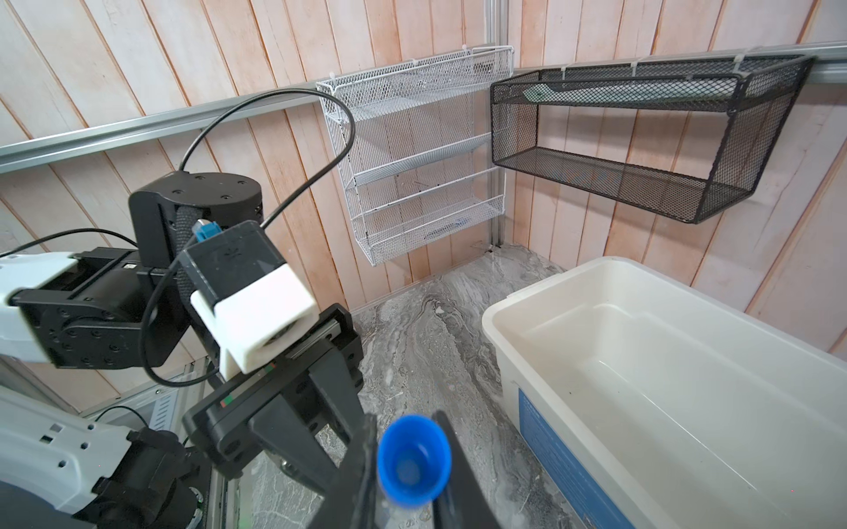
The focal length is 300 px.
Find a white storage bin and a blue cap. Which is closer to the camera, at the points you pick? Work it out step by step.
White storage bin: pixel (677, 414), depth ≈ 38.2 cm
Blue cap: pixel (413, 454), depth ≈ 7.2 cm
Compare the depths: 7.2 < 38.2
Answer: blue cap
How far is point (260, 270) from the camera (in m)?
0.113
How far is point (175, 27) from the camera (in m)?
0.432
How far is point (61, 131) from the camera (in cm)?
42.2
